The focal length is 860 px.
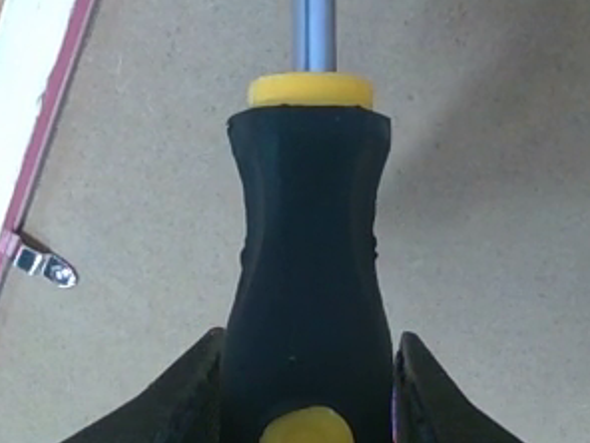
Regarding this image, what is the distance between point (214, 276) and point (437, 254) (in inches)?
2.10

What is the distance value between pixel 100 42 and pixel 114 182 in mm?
32

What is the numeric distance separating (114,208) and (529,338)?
98 millimetres

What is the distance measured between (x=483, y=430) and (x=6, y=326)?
0.165 metres

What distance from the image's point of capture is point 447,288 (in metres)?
0.183

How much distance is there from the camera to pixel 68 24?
181 mm

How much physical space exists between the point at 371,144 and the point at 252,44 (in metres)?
0.061

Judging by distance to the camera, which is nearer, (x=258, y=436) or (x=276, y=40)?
(x=258, y=436)

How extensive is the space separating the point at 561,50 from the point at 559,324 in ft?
0.194

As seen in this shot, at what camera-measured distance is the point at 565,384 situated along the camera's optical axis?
185 mm

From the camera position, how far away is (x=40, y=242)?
0.214 meters

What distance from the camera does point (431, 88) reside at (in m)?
0.164

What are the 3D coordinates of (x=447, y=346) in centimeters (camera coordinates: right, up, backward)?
(3.4, -2.8, -19.0)

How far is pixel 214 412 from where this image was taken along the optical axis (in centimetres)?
10.9

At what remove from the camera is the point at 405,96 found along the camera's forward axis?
166 millimetres

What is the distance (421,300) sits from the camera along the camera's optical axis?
0.186 metres

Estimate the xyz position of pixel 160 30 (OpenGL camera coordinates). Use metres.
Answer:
(-0.027, 0.039, -0.178)

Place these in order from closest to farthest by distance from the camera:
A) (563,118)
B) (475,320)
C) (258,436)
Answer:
(258,436) → (563,118) → (475,320)

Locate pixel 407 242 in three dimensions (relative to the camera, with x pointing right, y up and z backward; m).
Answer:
(0.024, -0.004, -0.181)

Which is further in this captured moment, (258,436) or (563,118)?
(563,118)

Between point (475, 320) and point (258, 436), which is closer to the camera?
point (258, 436)

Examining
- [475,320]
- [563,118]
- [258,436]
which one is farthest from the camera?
[475,320]

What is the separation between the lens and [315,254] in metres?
0.115
